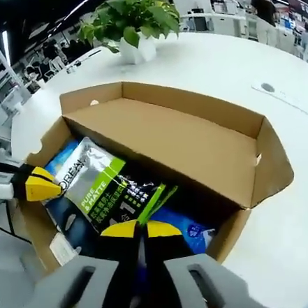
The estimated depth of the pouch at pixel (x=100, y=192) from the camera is 14.4cm.
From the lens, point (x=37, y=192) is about 12.9cm away.
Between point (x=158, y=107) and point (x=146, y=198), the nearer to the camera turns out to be point (x=146, y=198).
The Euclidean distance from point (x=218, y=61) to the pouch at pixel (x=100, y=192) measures 49.4cm.
